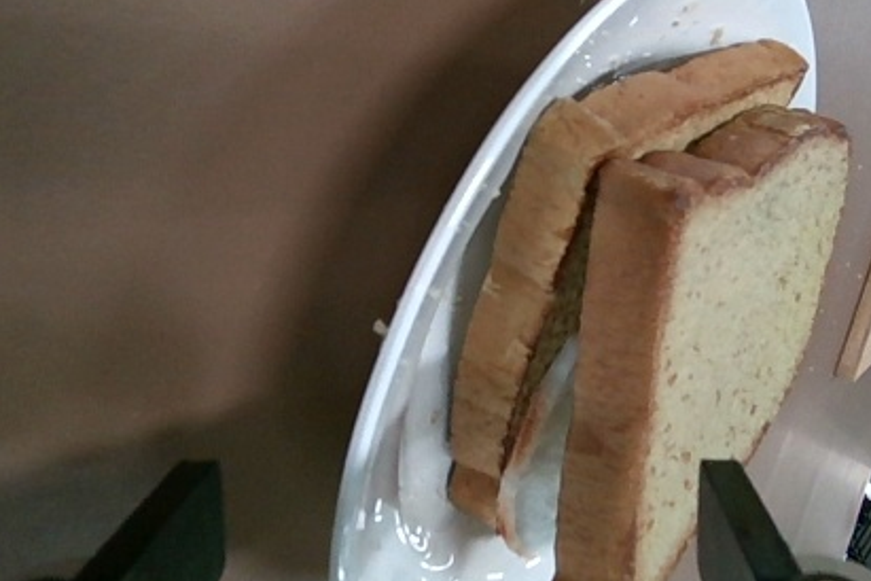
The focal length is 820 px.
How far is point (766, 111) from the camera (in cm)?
21.1
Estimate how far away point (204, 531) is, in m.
0.142
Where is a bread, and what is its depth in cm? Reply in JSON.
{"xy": [710, 242], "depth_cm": 16.6}
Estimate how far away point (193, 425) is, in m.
0.152
